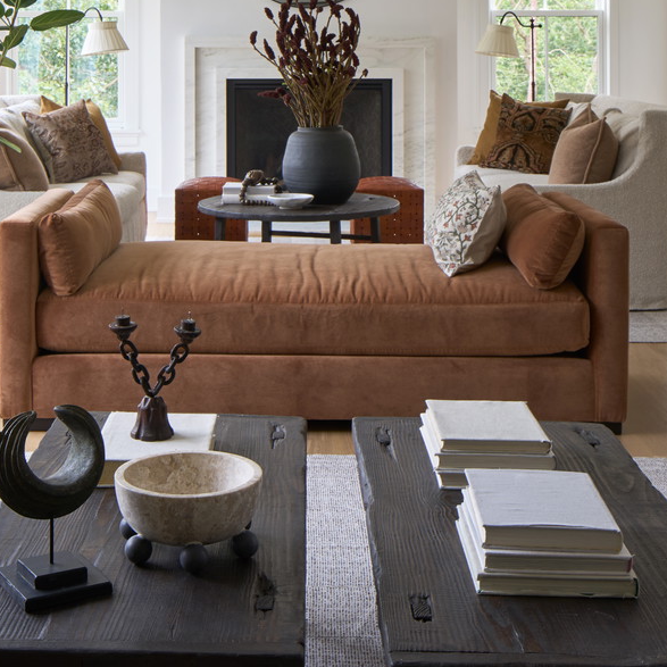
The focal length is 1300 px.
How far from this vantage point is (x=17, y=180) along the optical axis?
5733mm

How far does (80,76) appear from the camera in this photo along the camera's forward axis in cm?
929

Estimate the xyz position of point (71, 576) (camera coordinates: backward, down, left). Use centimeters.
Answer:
(-184, 34, 37)

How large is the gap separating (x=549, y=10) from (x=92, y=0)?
10.7 ft

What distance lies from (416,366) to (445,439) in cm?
147

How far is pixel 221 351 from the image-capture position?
3.84m

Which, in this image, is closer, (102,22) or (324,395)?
(324,395)

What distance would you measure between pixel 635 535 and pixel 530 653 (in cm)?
49

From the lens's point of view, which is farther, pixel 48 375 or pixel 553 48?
pixel 553 48

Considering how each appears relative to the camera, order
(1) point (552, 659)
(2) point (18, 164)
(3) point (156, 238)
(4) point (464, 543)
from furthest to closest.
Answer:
(3) point (156, 238) → (2) point (18, 164) → (4) point (464, 543) → (1) point (552, 659)

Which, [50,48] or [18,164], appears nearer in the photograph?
[18,164]

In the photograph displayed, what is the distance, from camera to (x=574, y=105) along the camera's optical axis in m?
7.22

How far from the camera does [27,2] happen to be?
4473mm

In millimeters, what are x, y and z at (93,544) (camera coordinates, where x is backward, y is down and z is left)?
(-2034, 329, 374)

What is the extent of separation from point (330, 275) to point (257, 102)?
16.0 ft

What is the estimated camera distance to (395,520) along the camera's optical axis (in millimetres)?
2160

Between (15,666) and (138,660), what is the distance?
0.16 meters

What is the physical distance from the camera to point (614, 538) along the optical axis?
6.14ft

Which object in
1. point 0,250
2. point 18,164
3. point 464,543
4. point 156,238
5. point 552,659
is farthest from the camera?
point 156,238

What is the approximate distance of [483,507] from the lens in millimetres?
1952

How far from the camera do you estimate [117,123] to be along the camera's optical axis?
930cm

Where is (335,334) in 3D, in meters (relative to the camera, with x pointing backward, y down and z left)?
(-3.83, 0.00, -0.01)

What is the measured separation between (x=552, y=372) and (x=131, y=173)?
3697mm
